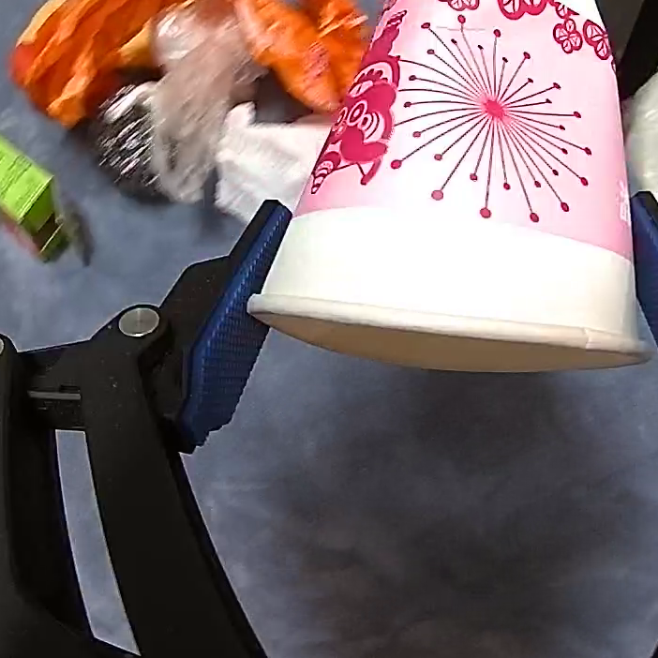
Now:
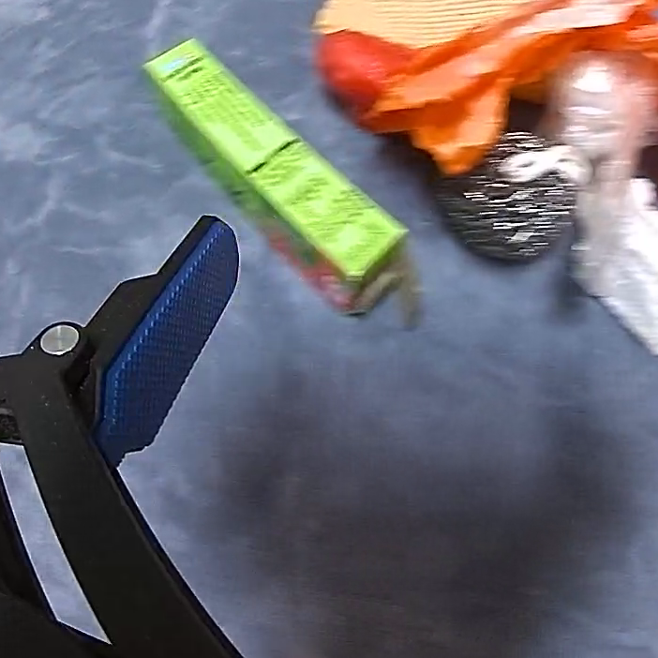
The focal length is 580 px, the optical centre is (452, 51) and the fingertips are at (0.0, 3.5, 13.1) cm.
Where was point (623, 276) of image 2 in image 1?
[236, 190]
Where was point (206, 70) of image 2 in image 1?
out of view
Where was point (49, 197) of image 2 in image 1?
out of view
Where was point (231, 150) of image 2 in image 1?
out of view
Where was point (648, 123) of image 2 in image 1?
[239, 55]
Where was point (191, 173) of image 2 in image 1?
out of view
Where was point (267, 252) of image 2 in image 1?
out of view
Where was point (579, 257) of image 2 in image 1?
[212, 184]
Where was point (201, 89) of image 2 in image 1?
out of view
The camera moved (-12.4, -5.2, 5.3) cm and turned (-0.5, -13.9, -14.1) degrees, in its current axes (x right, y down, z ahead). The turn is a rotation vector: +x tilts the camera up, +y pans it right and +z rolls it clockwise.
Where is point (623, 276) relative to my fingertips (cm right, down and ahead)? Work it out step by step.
Same point in image 1: (236, 190)
Lens distortion: too large to triangulate
Estimated depth ~ 22.6 cm
Right of the camera ~ 7.3 cm
Down from the camera ~ 9.6 cm
Offset = (right, down, depth) - fingertips = (7.3, 9.6, 22.6) - (0.0, 3.5, 13.1) = (7.3, 6.1, 9.5) cm
Is that point where the fingertips would close? no
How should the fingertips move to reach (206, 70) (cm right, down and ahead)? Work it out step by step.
Same point in image 1: out of view, so can't triangulate
Estimated depth ~ 25.5 cm
Right of the camera ~ -11.6 cm
Down from the camera ~ 0.9 cm
Offset = (right, down, depth) - fingertips = (-11.6, 0.9, 25.5) - (0.0, 3.5, 13.1) = (-11.6, -2.6, 12.4) cm
Is that point where the fingertips would close? no
